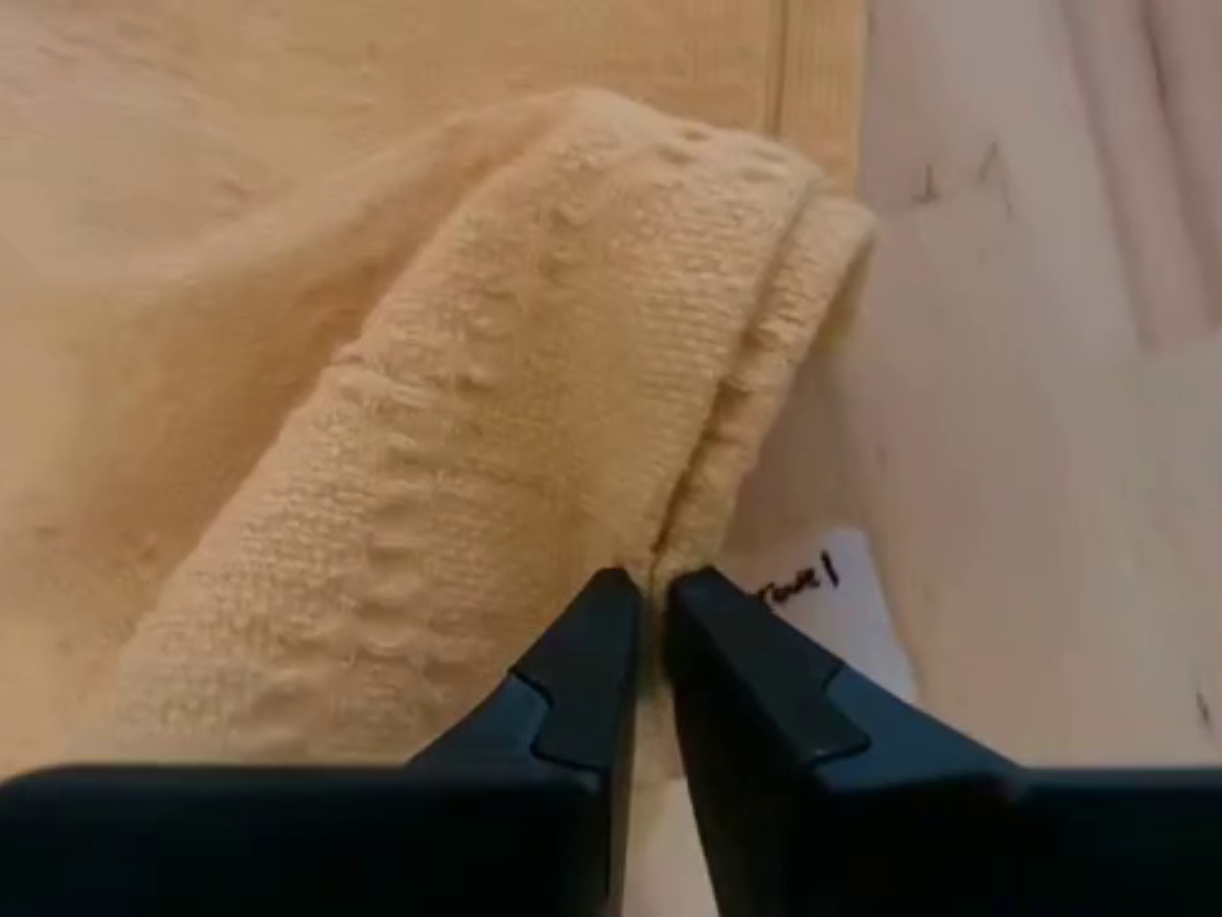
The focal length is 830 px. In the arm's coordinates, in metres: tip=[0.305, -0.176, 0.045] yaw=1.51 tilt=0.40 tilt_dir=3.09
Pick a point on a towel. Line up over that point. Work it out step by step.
Towel: pixel (490, 459)
Going straight down, the gripper lands at: (628, 580)
Offset right in the picture ≈ -0.021 m
Offset up in the picture ≈ 0.020 m
Picture right, in the arm's axes = (cos(yaw), sin(yaw)) = (cos(1.51), sin(1.51)) = (0.061, 0.998)
Picture up, in the arm's axes = (-sin(yaw), cos(yaw)) = (-0.998, 0.061)
Move = offset right × picture right + offset up × picture up = -0.021 × (0.061, 0.998) + 0.020 × (-0.998, 0.061) = (-0.021, -0.020) m
Goal = tip + move = (0.305, -0.176) + (-0.021, -0.020) = (0.284, -0.196) m
Distance to move = √((-0.021)² + (-0.020)²) = 0.029 m
Lined up before the move (within 0.02 m)? 0.029 ≥ 0.02, so no
